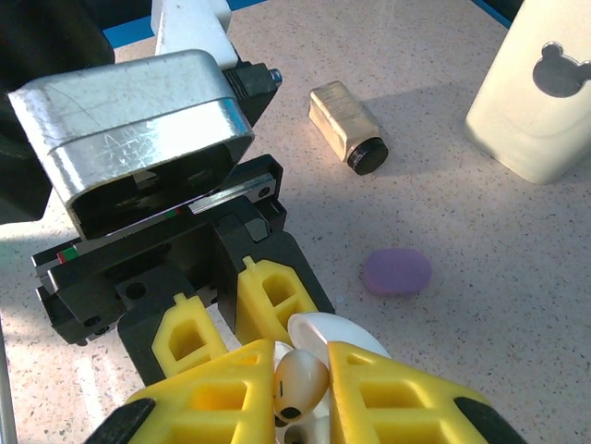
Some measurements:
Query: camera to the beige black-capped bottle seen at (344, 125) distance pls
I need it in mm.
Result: 375 mm
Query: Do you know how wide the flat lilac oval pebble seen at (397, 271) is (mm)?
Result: 42 mm
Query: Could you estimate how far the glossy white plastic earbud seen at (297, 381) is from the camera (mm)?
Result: 82 mm
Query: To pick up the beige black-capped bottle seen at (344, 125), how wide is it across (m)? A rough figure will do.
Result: 0.05 m
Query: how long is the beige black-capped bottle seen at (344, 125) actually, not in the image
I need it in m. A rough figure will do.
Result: 0.11 m
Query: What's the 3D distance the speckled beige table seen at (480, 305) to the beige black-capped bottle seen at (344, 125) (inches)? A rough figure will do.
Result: 9 in
